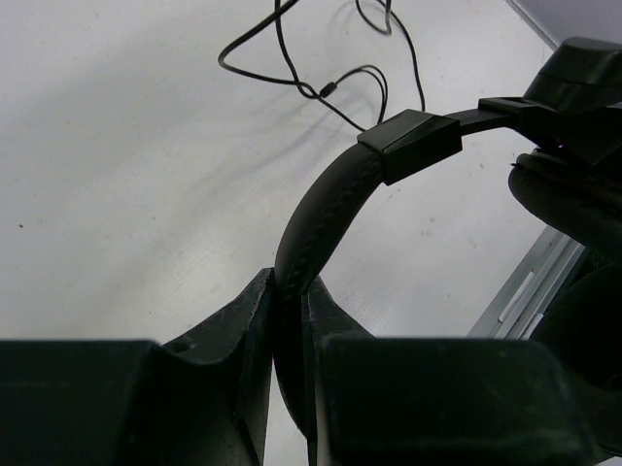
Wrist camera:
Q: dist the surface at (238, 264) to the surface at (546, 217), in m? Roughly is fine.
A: approx 0.26 metres
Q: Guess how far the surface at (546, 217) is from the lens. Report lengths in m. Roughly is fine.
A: 0.13 metres.
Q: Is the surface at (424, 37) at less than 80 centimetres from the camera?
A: yep
